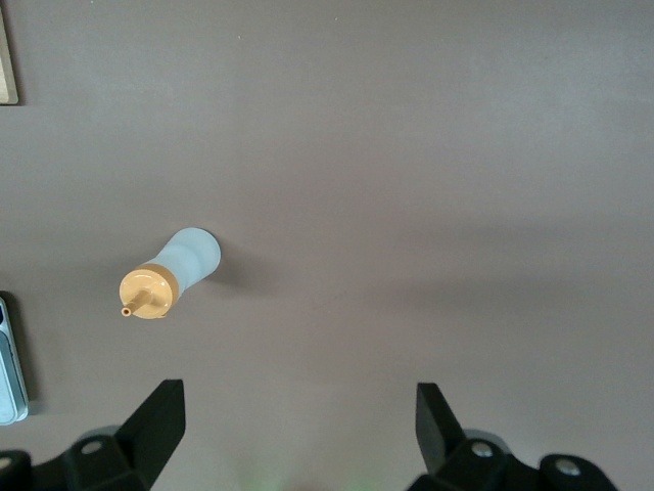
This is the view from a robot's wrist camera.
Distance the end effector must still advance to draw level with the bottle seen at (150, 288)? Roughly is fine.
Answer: Approx. 22 cm.
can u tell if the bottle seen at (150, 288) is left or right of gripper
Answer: Left.
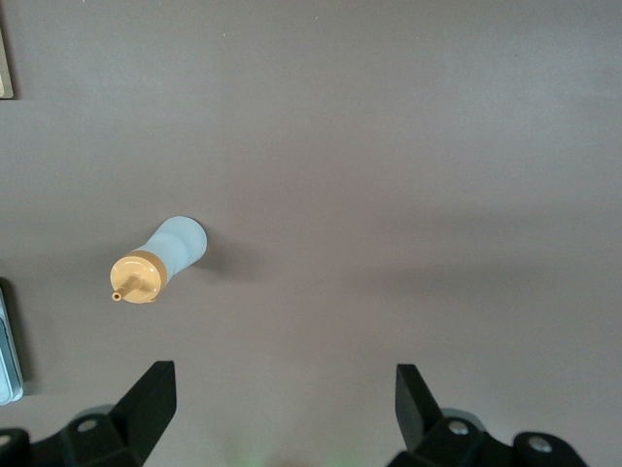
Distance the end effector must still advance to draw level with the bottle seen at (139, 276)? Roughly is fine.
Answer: Approx. 22 cm.
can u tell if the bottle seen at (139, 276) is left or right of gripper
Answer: Left.
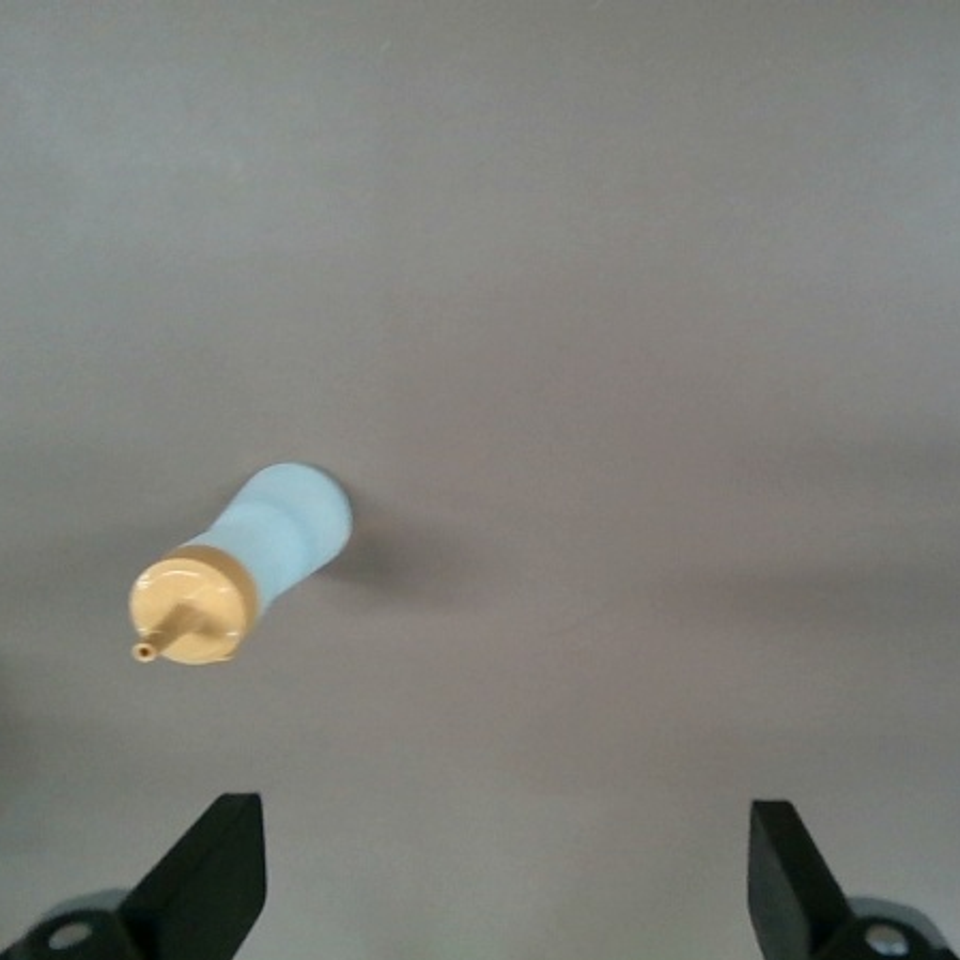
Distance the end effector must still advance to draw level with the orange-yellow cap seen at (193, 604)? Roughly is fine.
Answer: Approx. 21 cm.
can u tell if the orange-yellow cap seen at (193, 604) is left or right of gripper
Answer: Left.
